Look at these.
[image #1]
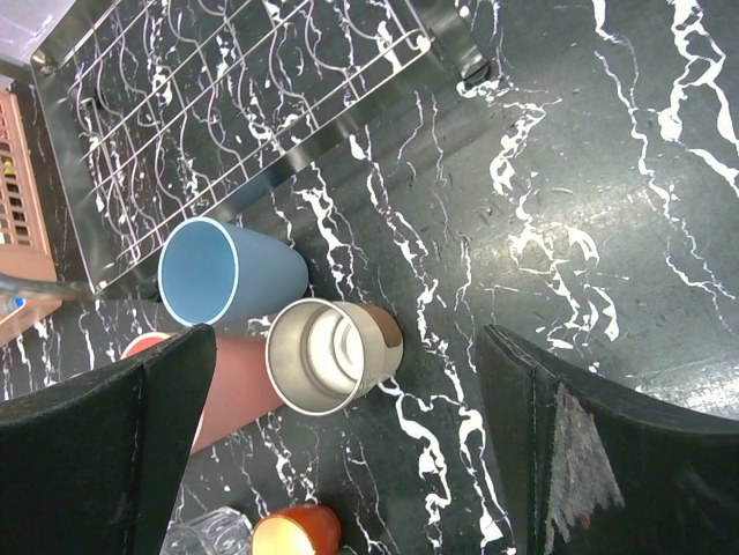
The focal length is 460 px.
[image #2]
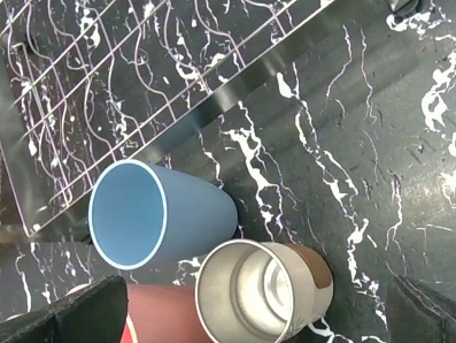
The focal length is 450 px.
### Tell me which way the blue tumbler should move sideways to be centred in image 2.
right

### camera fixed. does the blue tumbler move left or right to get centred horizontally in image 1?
right

